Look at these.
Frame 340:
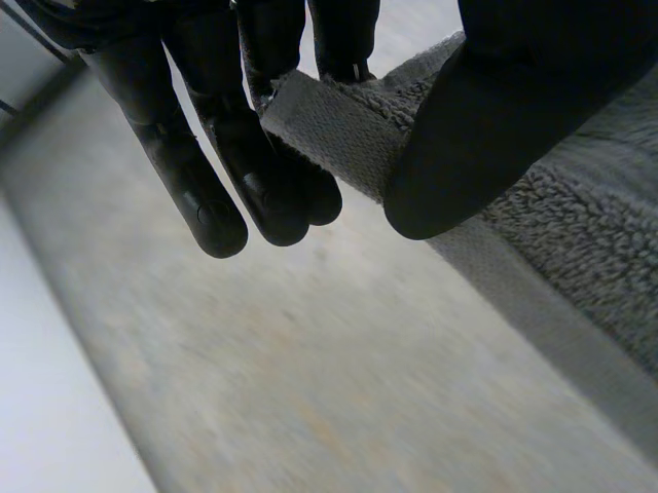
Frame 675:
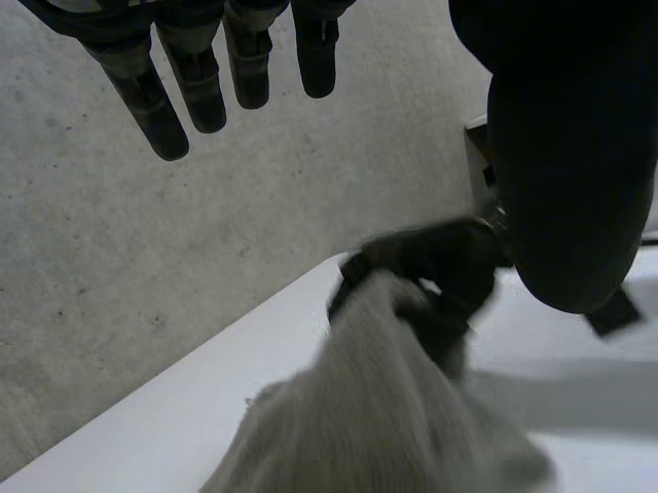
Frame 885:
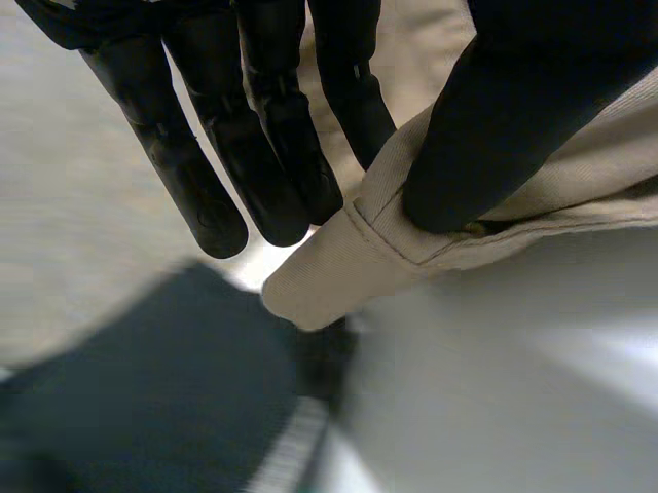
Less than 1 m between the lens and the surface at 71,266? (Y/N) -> Y
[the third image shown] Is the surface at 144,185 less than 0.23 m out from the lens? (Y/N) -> N
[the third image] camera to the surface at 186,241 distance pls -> 0.54 m
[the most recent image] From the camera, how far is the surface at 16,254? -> 0.47 m
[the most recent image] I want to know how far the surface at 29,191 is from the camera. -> 0.47 m
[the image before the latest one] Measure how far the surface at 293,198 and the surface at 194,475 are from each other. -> 0.63 m
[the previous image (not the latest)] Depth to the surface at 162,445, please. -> 0.42 m
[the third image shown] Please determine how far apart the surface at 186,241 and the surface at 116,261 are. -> 0.09 m
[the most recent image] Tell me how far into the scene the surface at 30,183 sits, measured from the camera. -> 0.47 m
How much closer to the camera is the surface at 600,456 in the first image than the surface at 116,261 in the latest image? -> 0.11 m
